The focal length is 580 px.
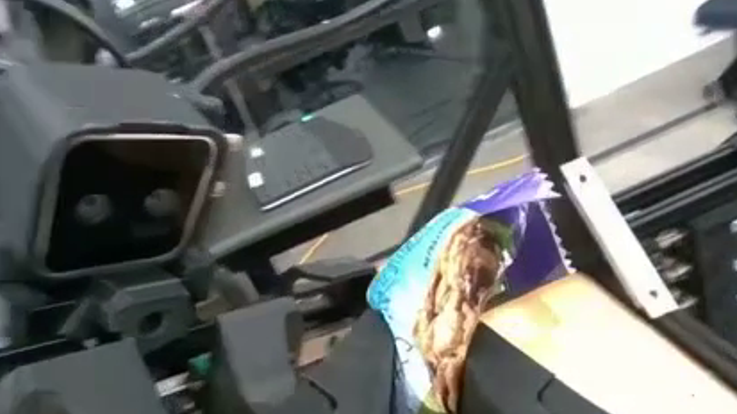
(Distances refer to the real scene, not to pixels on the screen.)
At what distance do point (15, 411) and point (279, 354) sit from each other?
6.2cm

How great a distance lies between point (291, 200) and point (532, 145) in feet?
1.79

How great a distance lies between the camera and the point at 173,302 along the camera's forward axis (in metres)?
0.16

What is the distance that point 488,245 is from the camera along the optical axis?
0.10 m

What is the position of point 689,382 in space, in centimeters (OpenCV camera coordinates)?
(22.9, 12.6, 40.8)

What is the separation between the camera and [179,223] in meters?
0.17

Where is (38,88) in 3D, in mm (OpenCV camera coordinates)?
(-80, -29, 140)

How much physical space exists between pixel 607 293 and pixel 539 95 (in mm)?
199

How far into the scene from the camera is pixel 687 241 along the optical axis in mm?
602

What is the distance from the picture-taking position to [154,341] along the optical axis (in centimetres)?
15.4

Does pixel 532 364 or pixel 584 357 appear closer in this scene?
pixel 532 364

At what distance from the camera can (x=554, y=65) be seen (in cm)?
46.3

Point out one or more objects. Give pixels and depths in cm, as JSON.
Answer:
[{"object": "green-wrapped bar", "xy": [459, 291], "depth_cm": 9.0}]

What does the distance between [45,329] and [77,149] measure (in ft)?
0.16

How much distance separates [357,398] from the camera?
0.07 m

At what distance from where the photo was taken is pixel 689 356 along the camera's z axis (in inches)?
17.13

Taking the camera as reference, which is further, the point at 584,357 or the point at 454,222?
the point at 584,357

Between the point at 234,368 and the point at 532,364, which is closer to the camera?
the point at 532,364
